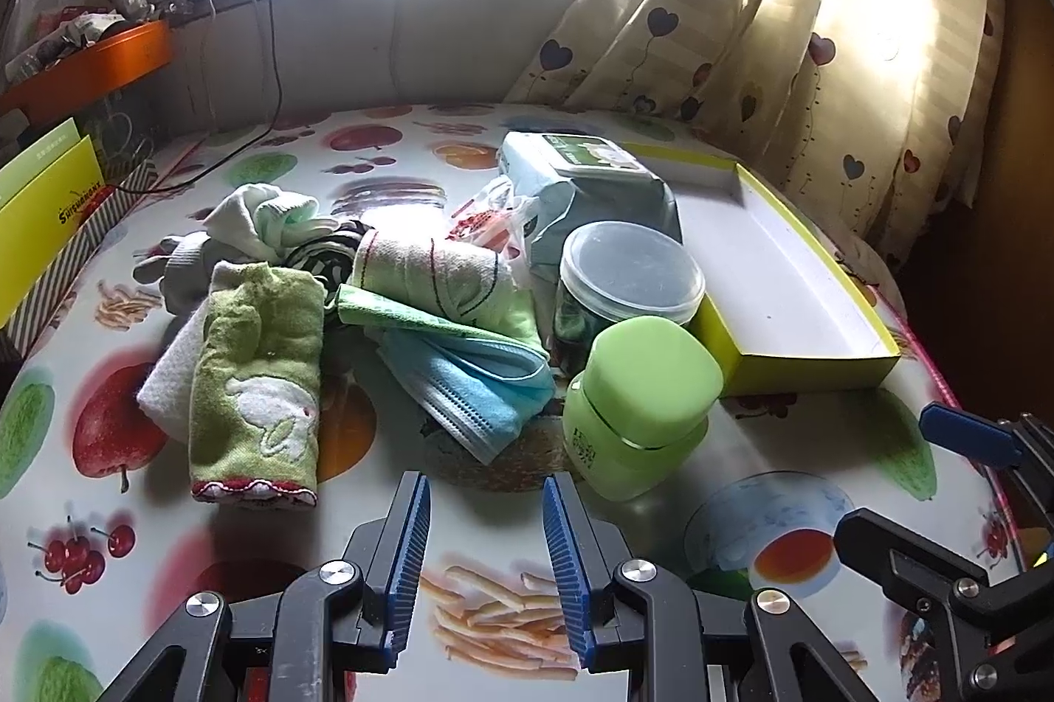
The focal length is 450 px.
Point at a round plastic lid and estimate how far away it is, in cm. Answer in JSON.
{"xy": [626, 270], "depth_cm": 19.5}
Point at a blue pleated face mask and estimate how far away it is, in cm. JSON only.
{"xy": [483, 390], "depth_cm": 19.1}
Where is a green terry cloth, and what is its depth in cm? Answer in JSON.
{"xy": [257, 377], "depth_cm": 17.3}
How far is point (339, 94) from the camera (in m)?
0.563
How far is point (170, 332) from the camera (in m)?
0.245
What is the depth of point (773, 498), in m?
0.182
